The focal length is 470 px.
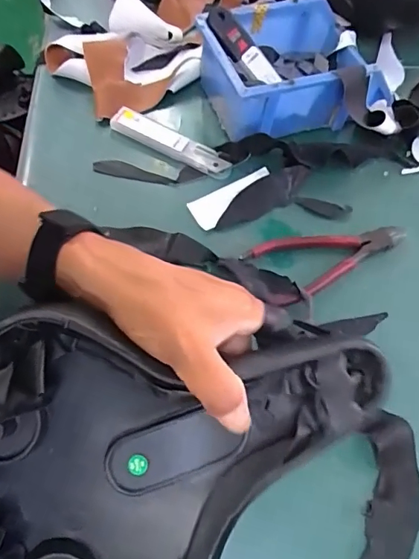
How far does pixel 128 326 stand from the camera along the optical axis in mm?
245

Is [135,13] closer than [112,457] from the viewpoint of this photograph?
No

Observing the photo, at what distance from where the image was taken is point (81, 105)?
0.478 metres

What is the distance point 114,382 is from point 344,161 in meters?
0.323

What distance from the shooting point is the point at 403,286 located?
1.334ft

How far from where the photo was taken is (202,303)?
0.252 meters

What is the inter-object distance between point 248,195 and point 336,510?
26.6cm

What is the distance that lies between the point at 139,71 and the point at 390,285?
1.115 ft

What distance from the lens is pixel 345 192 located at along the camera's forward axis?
0.446 metres

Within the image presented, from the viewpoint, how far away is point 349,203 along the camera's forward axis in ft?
1.446

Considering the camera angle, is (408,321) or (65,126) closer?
(408,321)

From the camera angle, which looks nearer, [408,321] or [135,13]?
[408,321]

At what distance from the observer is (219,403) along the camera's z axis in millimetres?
235

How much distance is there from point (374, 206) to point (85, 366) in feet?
1.040

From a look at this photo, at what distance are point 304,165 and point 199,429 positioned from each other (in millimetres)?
282

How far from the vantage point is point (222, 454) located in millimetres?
258

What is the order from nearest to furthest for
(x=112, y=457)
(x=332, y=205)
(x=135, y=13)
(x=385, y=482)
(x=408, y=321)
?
(x=112, y=457) → (x=385, y=482) → (x=408, y=321) → (x=332, y=205) → (x=135, y=13)

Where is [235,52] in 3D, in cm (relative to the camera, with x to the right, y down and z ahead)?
(2.5, -21.9, 44.2)

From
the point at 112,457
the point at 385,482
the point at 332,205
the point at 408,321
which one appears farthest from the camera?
the point at 332,205

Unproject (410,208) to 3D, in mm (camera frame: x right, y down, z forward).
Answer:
(192, -68, 445)

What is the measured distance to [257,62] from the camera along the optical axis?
17.68 inches

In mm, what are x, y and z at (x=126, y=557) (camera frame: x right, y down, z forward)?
(-46, 152, 267)

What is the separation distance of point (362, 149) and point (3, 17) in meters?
1.624
